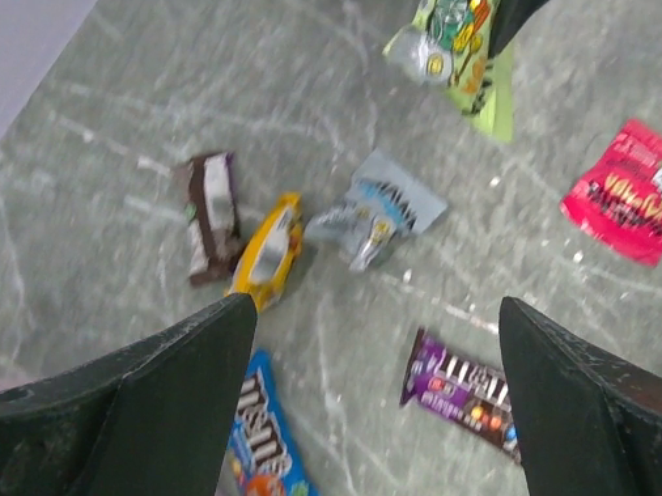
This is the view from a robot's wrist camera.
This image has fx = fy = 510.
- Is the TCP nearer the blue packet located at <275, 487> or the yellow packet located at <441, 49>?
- the yellow packet
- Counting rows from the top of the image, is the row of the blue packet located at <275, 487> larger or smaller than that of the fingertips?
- larger
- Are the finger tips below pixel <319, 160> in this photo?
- yes
